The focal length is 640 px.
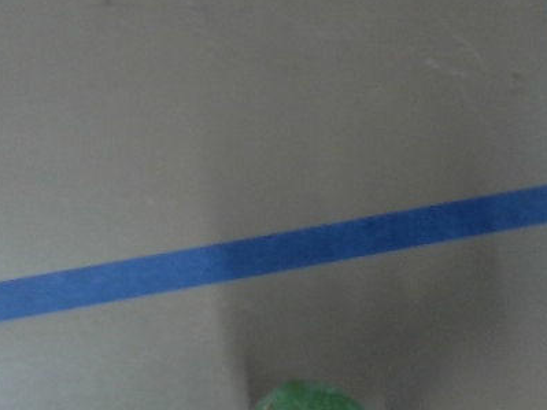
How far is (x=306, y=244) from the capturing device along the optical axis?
16.4cm

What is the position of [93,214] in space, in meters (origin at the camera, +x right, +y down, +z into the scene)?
(-0.045, 0.002, 0.157)

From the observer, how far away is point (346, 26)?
0.159 meters

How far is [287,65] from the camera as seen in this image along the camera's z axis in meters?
0.158

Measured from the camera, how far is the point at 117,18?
15.3cm

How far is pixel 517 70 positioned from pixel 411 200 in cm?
4.2

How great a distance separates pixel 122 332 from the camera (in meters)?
0.161

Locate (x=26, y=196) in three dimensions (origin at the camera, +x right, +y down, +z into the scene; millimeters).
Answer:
(-61, -2, 155)

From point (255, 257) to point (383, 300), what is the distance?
3.6 cm

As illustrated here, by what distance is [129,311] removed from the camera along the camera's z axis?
161 millimetres

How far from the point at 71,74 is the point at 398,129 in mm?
81

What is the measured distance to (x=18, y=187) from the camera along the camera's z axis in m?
0.154

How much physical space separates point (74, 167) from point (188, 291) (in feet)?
0.137

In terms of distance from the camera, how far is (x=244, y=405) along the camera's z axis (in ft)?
0.547

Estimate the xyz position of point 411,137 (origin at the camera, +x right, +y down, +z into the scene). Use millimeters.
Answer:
(35, -17, 164)

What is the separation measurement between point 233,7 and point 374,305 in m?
0.083

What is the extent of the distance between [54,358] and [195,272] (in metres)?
0.042

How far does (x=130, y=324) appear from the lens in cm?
16.1
